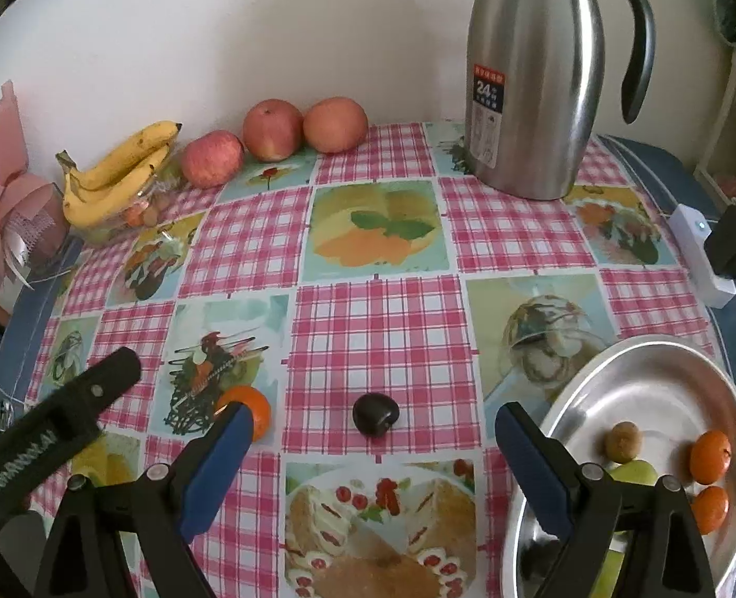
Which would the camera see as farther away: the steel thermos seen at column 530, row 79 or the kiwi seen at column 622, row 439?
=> The steel thermos is the more distant one.
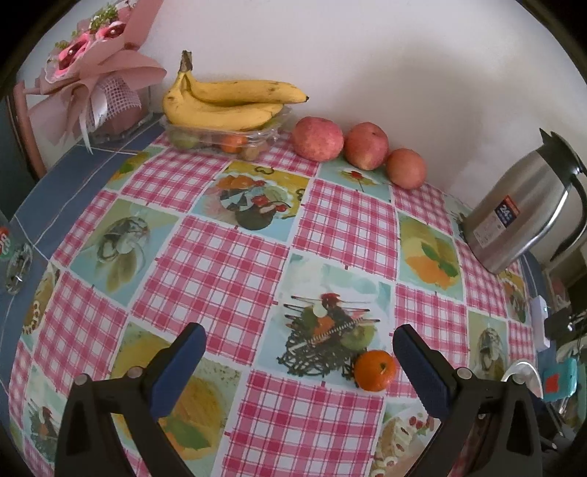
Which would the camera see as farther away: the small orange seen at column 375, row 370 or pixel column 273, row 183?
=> Pixel column 273, row 183 is the more distant one.
